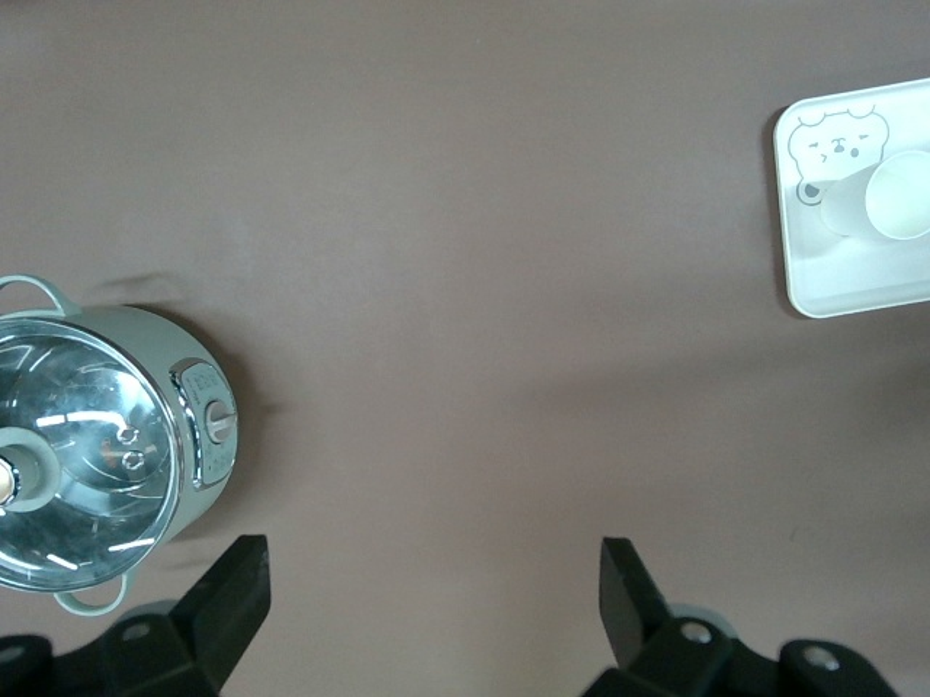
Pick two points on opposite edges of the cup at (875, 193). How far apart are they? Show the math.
Real size ≈ 6.4 cm
Edge pixels: (875, 166), (875, 238)
Size in pixels = 238 − 166 = 72 px
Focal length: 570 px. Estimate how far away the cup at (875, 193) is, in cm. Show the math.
Distance = focal length × real size / size in pixels = 570 × 6.4 / 72 = 50.7 cm
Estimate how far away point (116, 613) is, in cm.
64.0
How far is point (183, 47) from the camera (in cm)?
56.1
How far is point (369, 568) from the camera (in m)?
0.634
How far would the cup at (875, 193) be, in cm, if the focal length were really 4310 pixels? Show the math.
Distance = focal length × real size / size in pixels = 4310 × 6.4 / 72 = 383.1 cm
